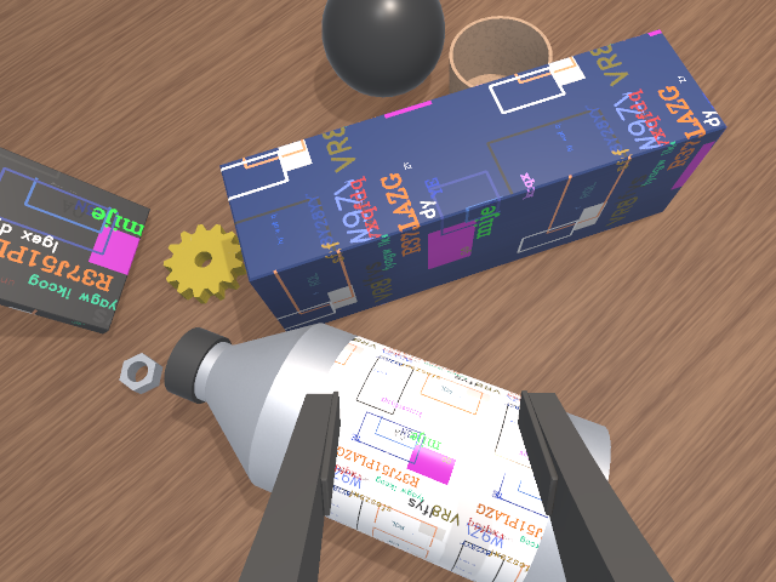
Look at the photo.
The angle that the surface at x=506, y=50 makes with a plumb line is 3°.
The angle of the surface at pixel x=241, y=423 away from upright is 44°.
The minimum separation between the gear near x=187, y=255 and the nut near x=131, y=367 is 3.4 cm.
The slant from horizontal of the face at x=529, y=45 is 88°.
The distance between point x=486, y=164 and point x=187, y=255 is 16.0 cm.
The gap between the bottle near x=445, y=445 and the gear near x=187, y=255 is 3.4 cm.
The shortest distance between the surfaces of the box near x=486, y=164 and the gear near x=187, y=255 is 1.0 cm.
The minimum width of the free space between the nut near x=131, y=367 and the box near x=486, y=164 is 6.4 cm.
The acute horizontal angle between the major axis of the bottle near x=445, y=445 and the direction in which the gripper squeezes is 22°.
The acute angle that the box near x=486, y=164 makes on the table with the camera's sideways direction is 18°.
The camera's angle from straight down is 22°.
